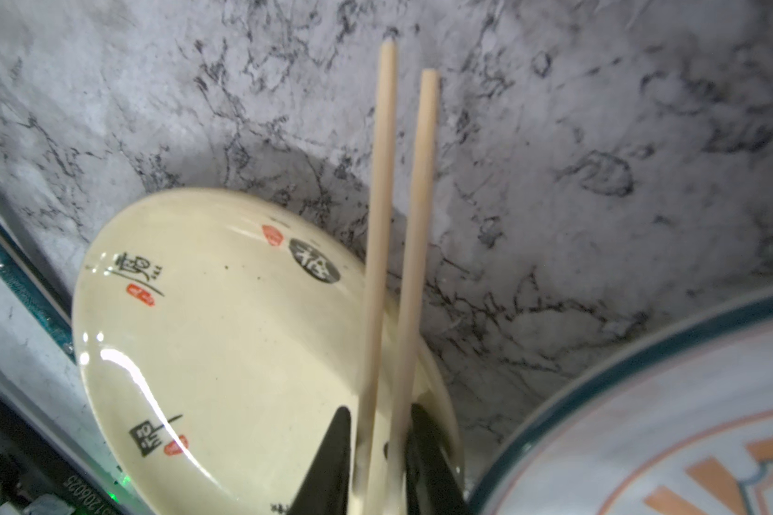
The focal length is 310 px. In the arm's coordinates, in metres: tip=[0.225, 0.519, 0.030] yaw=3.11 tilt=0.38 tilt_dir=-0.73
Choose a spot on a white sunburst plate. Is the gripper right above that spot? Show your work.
White sunburst plate: at (688, 441)
Where the gripper would land: (380, 427)
Offset right in the image ~ 0.076 m
Offset up in the image ~ 0.011 m (measured in the arm's xy plane; from this camera angle, the point appears below the landing spot)
Image right, in the arm's axes = (cos(yaw), sin(yaw)) = (cos(3.11), sin(3.11)) = (-1.000, 0.032)
Image up, in the arm's axes = (-sin(yaw), cos(yaw)) = (-0.032, -1.000)
Move = offset right * image right + offset up * image up = 0.076 * (-1.000, 0.032) + 0.011 * (-0.032, -1.000) = (-0.076, -0.009) m
Goal = tip + move = (0.225, 0.519) + (-0.076, -0.009) = (0.149, 0.510) m
Distance to move = sqrt((-0.076)**2 + (-0.009)**2) = 0.077 m
Lined up (within 0.02 m)? 0.077 >= 0.02, so no
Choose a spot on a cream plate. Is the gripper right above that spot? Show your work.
Cream plate: at (218, 295)
Where the gripper would land: (380, 427)
Offset right in the image ~ -0.062 m
Offset up in the image ~ 0.031 m
Image right, in the arm's axes = (cos(yaw), sin(yaw)) = (cos(3.11), sin(3.11)) = (-1.000, 0.032)
Image up, in the arm's axes = (-sin(yaw), cos(yaw)) = (-0.032, -1.000)
Move = offset right * image right + offset up * image up = -0.062 * (-1.000, 0.032) + 0.031 * (-0.032, -1.000) = (0.061, -0.033) m
Goal = tip + move = (0.225, 0.519) + (0.061, -0.033) = (0.286, 0.486) m
Distance to move = sqrt(0.061**2 + (-0.033)**2) = 0.069 m
Lined up (within 0.02 m)? 0.069 >= 0.02, so no
